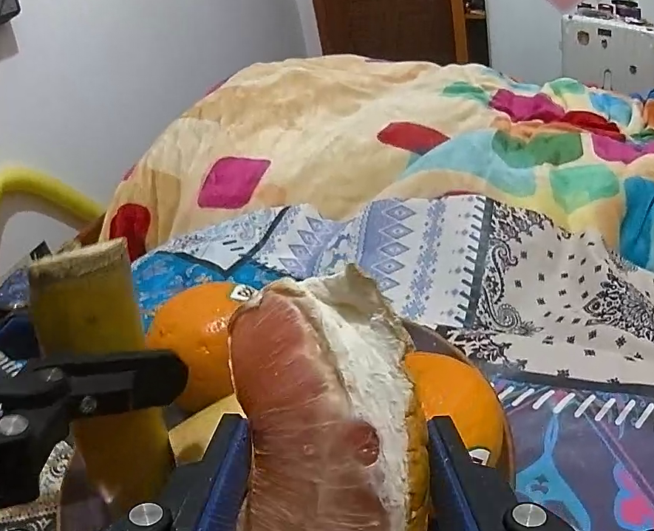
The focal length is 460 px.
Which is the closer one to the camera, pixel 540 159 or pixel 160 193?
pixel 540 159

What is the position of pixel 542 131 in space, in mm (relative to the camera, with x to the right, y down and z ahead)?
(304, -199, 582)

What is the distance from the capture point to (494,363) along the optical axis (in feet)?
0.687

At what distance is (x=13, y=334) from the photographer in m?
0.132

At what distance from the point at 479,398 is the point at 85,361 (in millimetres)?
120

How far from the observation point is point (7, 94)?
1.003 m

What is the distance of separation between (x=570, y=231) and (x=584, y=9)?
4.665 ft

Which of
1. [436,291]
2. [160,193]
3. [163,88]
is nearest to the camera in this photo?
[436,291]

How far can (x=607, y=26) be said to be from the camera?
1.146 m

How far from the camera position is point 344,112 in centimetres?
68.6

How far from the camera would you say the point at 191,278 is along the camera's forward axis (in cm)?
41.8

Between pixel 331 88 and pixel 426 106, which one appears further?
pixel 331 88

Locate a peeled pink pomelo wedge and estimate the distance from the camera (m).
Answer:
[317,479], 0.098 m

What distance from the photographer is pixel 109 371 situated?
116mm

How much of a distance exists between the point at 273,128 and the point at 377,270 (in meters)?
0.340

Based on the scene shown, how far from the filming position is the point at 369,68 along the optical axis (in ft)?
2.813

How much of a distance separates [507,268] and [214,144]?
46.3cm

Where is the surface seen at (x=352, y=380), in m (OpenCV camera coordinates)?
(0.006, 0.027, 0.103)
